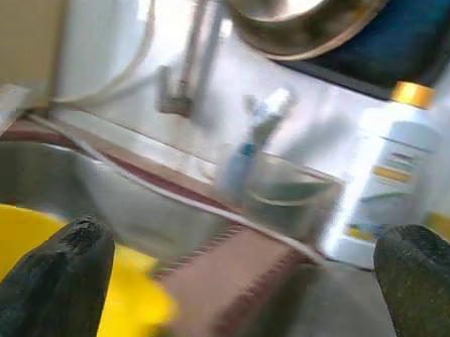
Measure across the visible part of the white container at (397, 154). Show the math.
Real span ≈ 22.5 cm
Endpoints: (359, 265), (421, 86)
Span in pixels = sqrt((421 - 359)^2 + (265 - 86)^2) = 189 px
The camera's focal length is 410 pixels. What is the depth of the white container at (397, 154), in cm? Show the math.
Distance = focal length * real span / span in pixels = 410 * 22.5 / 189 = 48.8 cm
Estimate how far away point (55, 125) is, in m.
0.717
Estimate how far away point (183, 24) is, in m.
0.653
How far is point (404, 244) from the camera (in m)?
0.088
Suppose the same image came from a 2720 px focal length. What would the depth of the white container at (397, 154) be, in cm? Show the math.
Distance = focal length * real span / span in pixels = 2720 * 22.5 / 189 = 323.8 cm
